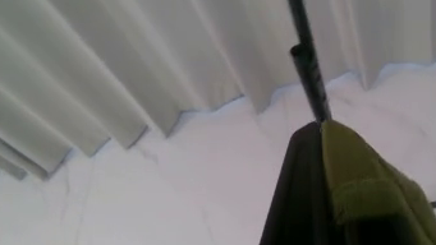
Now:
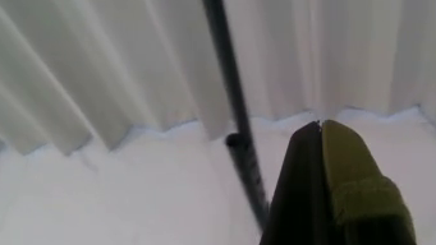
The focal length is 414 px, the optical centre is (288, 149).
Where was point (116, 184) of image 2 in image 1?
[178, 167]
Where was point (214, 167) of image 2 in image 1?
[267, 136]
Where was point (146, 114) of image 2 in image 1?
[194, 97]
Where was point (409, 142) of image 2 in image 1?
out of view
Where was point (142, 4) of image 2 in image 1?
out of view
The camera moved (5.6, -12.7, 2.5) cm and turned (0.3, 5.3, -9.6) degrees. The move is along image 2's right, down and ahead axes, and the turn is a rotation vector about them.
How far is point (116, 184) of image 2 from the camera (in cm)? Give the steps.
In image 1: (178, 167)
Lens distortion: small
With the camera's turn undone = (178, 167) rotated by (-0.3, -5.3, 9.6) degrees = (134, 147)
Shift in y = 147 - 184 = -37 px
Pixels from centre = 147 - 149 = -2 px
Depth = (focal length × move down - pixels from centre × move ahead) / shift = (414 × (-12.7) - (-2) × 2.5) / (-37) = (-5257.8 - (-5)) / (-37) = -5252.8 / (-37) = 142.0 cm
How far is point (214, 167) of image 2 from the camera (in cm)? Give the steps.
In image 1: (267, 136)
Lens distortion: small
With the camera's turn undone = (267, 136) rotated by (-0.3, -5.3, 9.6) degrees = (231, 131)
Shift in y = 131 - 167 = -36 px
Pixels from centre = 131 - 149 = -18 px
Depth = (focal length × move down - pixels from centre × move ahead) / shift = (414 × (-12.7) - (-18) × 2.5) / (-36) = (-5257.8 - (-45)) / (-36) = -5212.8 / (-36) = 144.8 cm
